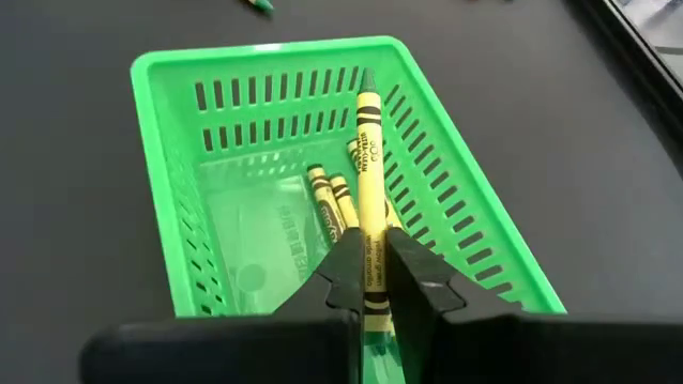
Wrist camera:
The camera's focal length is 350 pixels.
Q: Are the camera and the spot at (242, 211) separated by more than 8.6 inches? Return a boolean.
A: False
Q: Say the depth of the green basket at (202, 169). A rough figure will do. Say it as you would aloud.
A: Seven inches.
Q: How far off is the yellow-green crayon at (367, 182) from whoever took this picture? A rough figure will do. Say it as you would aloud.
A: Four inches.
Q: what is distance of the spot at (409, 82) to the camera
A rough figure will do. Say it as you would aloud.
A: Six inches.
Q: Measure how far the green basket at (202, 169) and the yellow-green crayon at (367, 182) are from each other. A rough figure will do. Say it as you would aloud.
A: Four inches.
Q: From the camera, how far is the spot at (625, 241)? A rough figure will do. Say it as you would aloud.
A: Nine inches.
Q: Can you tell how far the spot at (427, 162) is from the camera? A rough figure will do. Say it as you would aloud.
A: Six inches.
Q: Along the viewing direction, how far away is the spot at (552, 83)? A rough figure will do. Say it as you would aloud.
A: Eleven inches.
